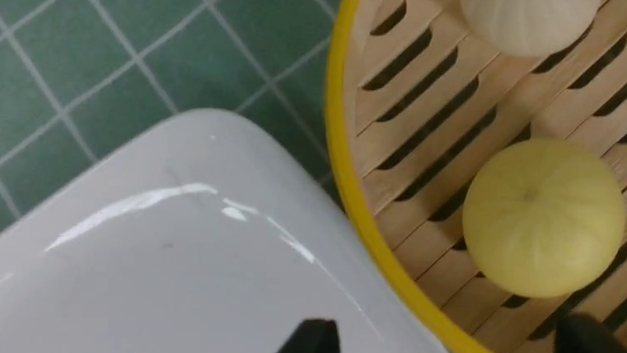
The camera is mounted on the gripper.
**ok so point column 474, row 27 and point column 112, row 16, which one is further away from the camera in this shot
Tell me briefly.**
Point column 112, row 16, I'd say.

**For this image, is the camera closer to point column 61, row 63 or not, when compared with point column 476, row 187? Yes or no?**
no

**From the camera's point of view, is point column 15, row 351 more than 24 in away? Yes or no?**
no

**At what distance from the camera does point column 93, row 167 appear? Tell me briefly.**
I'd estimate 12.7 in.

